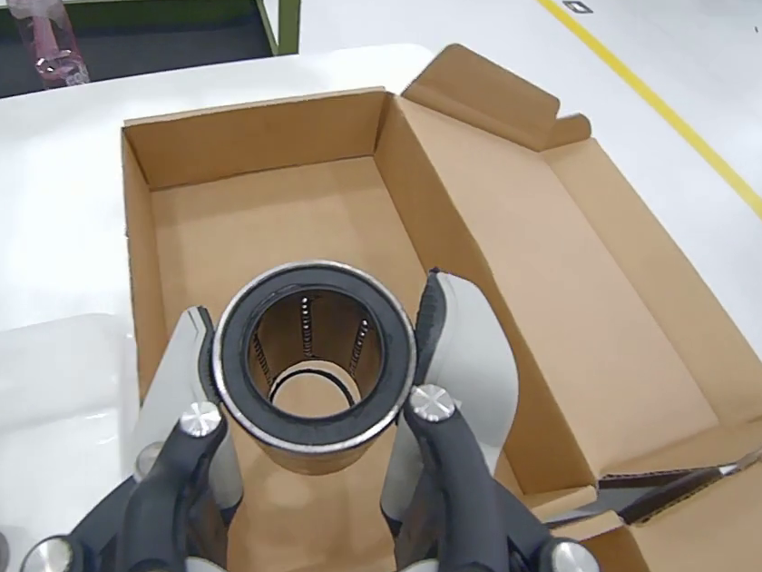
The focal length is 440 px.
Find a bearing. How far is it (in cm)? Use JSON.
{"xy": [312, 428], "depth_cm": 10.1}
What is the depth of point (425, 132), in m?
0.339
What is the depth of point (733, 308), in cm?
112.2
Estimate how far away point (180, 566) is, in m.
0.063
